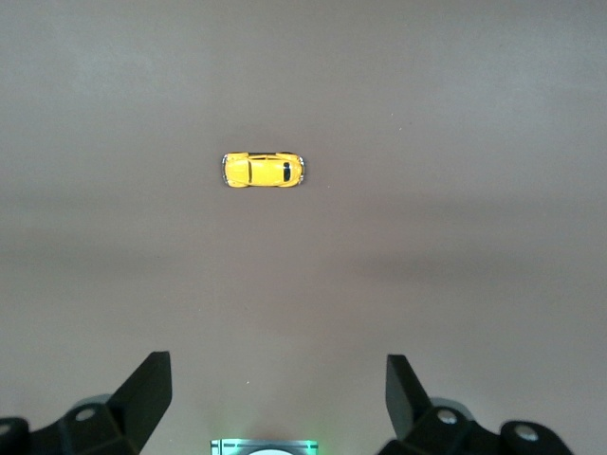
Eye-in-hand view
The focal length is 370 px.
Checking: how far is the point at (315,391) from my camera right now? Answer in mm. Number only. 630
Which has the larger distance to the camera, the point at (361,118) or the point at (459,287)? point at (459,287)
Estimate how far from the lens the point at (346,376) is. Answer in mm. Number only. 623
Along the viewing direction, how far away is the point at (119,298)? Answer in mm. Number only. 568
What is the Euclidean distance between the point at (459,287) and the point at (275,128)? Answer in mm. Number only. 375
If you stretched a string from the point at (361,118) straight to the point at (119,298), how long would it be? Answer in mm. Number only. 455
